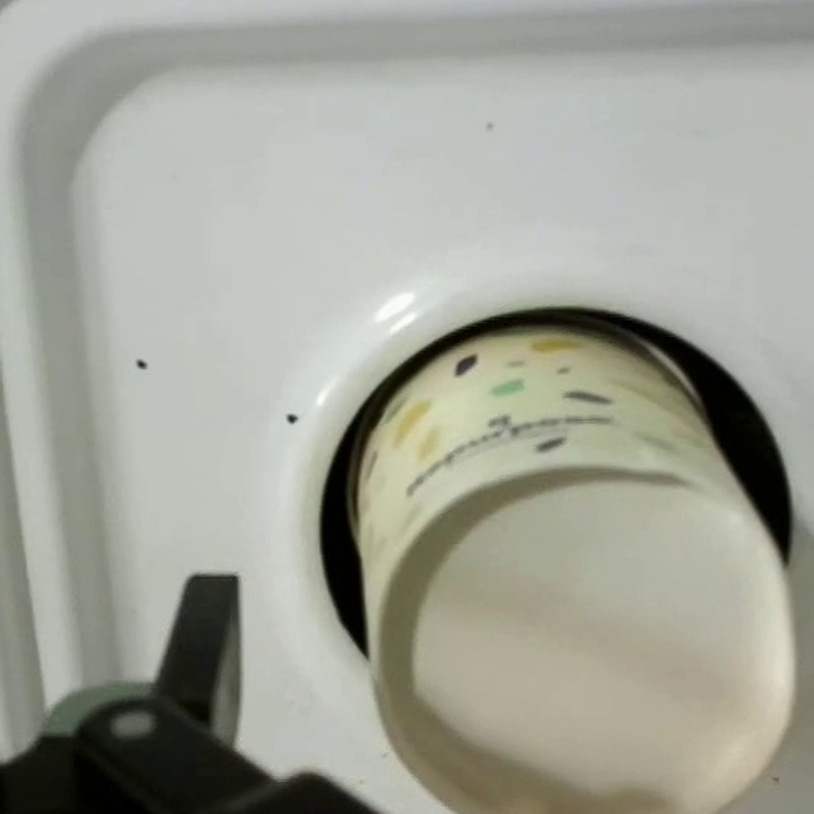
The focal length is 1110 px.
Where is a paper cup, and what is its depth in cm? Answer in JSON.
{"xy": [577, 600], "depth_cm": 15.7}
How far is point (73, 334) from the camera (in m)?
0.237
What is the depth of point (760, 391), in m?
0.228
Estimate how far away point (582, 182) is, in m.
0.219
